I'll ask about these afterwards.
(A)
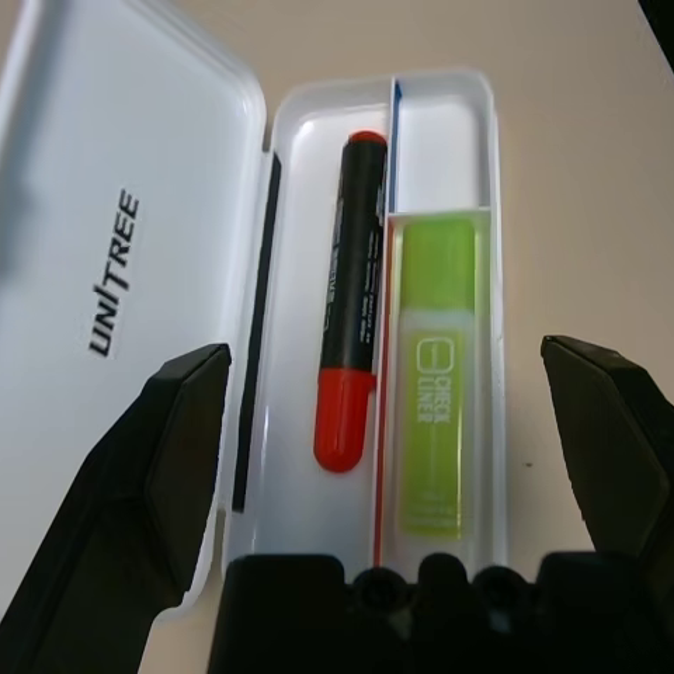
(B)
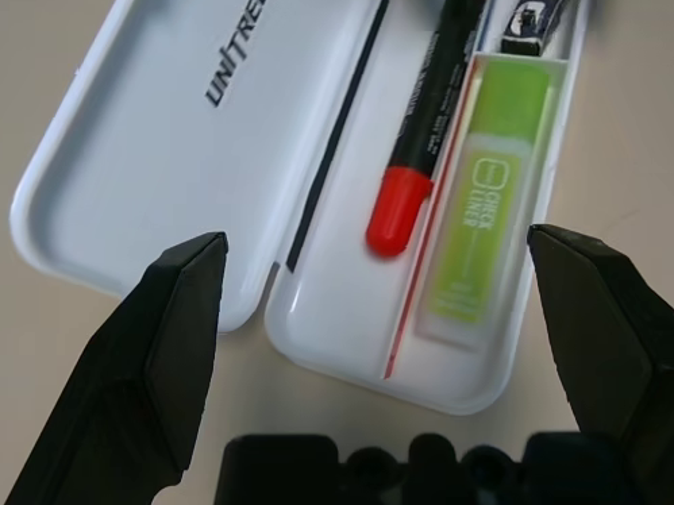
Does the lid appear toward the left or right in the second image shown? Left.
